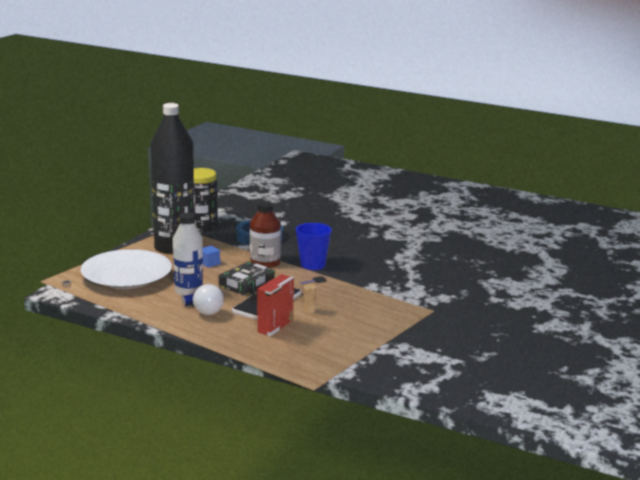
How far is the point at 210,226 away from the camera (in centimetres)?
243.7

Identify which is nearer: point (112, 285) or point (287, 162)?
point (112, 285)

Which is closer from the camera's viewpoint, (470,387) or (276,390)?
(470,387)

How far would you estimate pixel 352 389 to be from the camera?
182.1cm

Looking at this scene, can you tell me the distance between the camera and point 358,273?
7.378 ft

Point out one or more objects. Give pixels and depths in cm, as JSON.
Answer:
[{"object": "box", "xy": [275, 304], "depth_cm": 197.1}, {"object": "ball", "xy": [208, 299], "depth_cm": 202.1}]

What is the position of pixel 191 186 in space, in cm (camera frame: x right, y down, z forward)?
(-26.7, -11.1, 228.4)

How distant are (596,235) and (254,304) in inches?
33.53

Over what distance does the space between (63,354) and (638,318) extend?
2.084m

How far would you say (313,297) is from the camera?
2.063 metres

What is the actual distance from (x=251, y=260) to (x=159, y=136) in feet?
1.033

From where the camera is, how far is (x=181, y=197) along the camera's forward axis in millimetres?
2271

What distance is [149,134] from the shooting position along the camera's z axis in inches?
230.17

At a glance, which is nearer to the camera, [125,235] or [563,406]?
[563,406]

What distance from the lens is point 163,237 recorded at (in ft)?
7.556

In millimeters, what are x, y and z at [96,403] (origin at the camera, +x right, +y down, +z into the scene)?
(-670, 490, 3300)

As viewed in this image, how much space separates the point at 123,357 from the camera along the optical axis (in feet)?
11.707

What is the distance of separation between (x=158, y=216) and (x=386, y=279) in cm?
49.3
